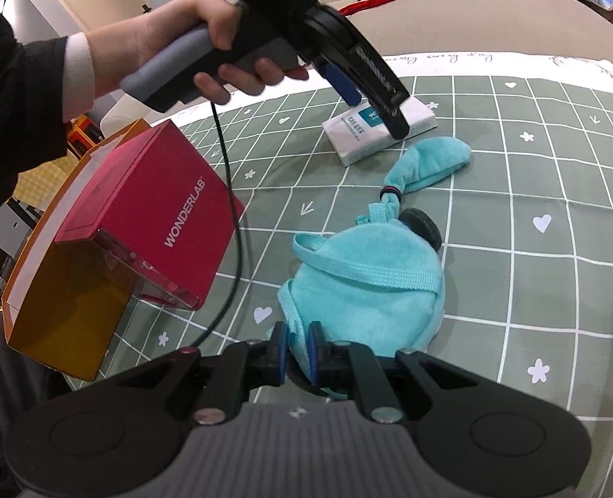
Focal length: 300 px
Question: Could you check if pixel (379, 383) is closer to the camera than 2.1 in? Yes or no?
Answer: No.

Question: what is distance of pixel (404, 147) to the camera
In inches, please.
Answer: The camera is 9.7 in from pixel (404, 147).

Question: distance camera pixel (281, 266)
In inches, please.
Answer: Depth: 9.0 in.

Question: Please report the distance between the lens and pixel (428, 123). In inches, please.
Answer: Roughly 9.4 in from the viewpoint.

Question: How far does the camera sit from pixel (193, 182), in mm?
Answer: Estimated at 231 mm.

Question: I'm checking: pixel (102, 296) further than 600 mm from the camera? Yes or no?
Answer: No.

